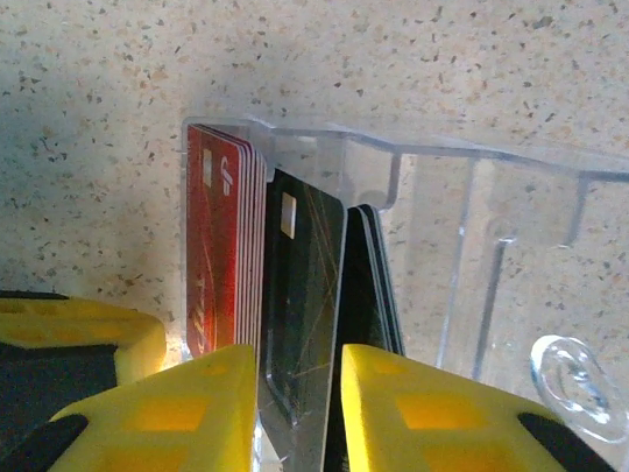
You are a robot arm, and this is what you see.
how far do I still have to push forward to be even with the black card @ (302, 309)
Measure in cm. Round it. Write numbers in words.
Two centimetres
